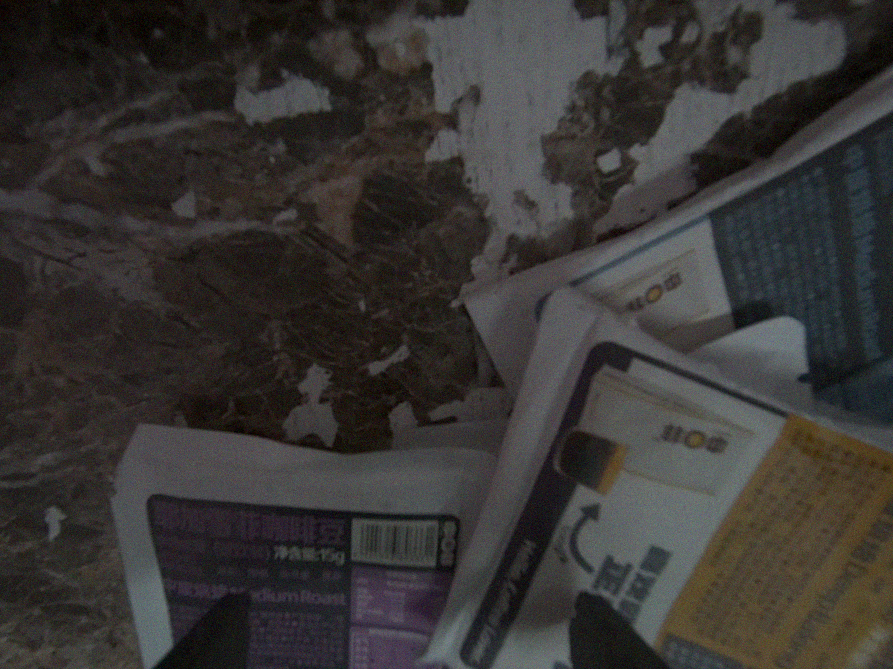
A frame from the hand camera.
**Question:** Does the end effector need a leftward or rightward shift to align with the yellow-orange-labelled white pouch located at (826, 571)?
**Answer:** right

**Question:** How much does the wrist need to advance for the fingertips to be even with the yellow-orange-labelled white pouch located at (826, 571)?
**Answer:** 0.3 in

